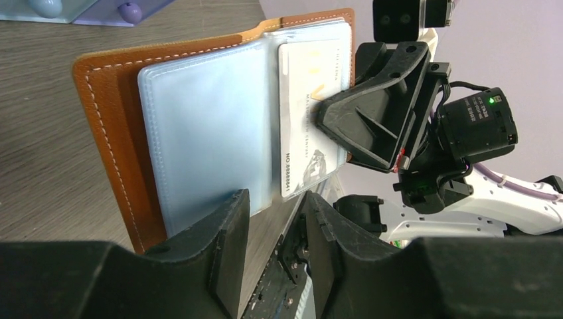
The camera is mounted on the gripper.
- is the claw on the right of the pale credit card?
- Nope.
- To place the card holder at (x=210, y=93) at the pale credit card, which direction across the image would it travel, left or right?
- Right.
